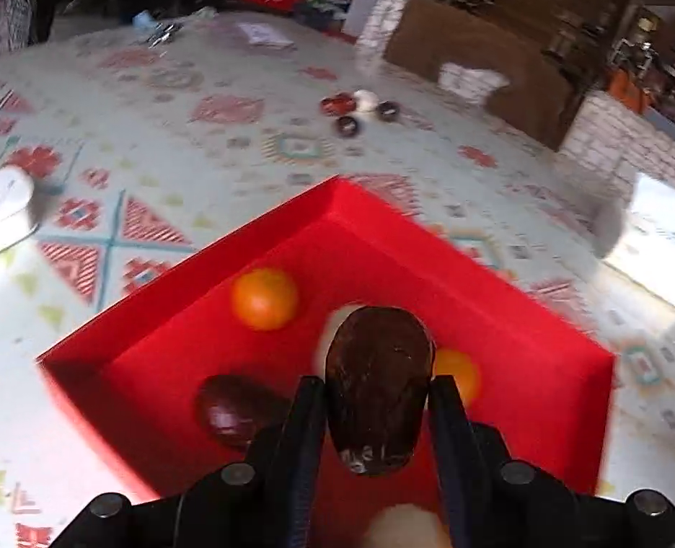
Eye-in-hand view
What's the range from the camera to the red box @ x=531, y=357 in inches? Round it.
11 inches

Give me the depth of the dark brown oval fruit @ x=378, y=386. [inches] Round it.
4 inches

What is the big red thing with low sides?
A shallow open box

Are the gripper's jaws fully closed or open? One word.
Open

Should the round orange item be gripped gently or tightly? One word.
Gently

